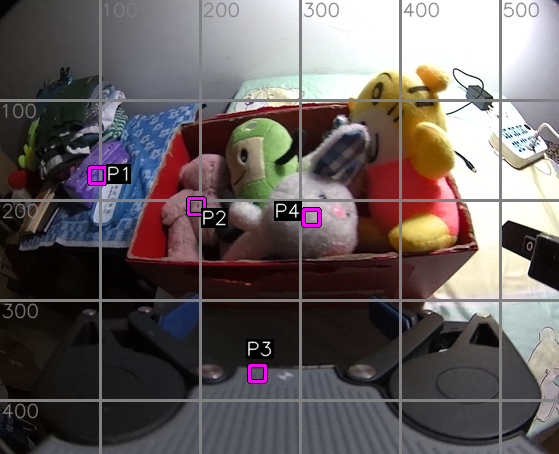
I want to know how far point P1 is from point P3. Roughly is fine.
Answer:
0.59 m
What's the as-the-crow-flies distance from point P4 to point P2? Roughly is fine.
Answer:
0.15 m
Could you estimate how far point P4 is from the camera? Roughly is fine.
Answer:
0.17 m
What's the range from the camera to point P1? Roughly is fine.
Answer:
0.45 m
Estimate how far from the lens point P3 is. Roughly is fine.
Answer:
0.06 m
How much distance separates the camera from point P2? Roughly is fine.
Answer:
0.26 m
